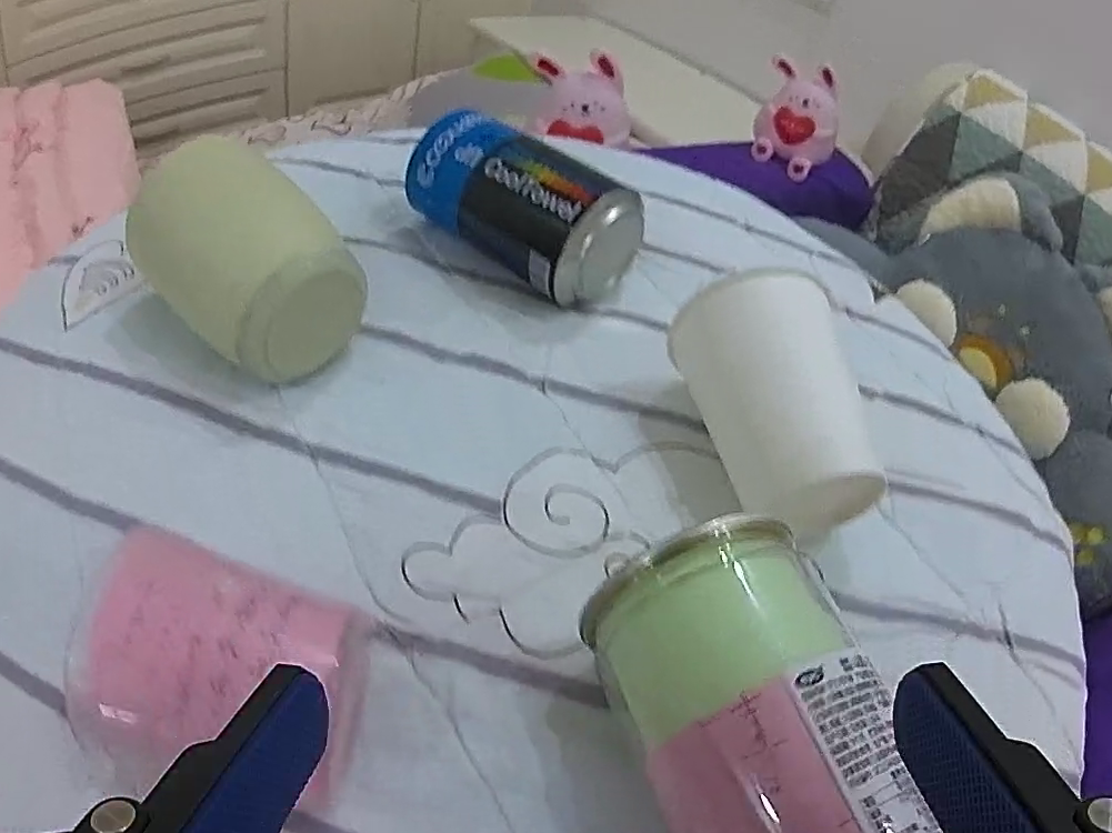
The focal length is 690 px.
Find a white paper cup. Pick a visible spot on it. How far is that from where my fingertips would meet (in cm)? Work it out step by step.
Where the fingertips would meet: pixel (603, 651), depth ≈ 13.1 cm
White paper cup: pixel (760, 361), depth ≈ 23.8 cm
Ahead = object depth − fingertip depth = 23.8 − 13.1 = 10.7 cm
Right of the fingertips ≈ 5.5 cm
Down from the fingertips ≈ -7.4 cm
Total distance = √(ahead² + right² + down²) = √(10.7² + 5.5² + (-7.4)²) = 14.1 cm
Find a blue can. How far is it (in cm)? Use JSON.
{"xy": [538, 211], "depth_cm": 28.6}
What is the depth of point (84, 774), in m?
0.144
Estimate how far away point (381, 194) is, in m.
0.356
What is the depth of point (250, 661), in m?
0.135
